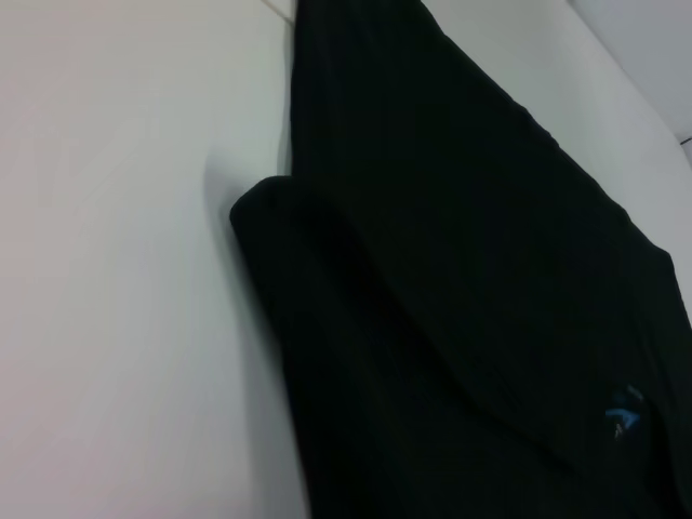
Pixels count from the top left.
Q1. The spot at 180,121 — depth in centimeters?
A1. 25.1

Q2. I'd like the distance from the camera to the spot at 555,391. (in centimeters)
A2. 36.3

Q3. Going by depth from the camera, is the spot at 631,380 the nearer one relative to the spot at 91,473? Answer yes or no.
A3. no

Q4. Where along the depth axis is the spot at 234,433, counting from the camera in centimeters?
A4. 20.6

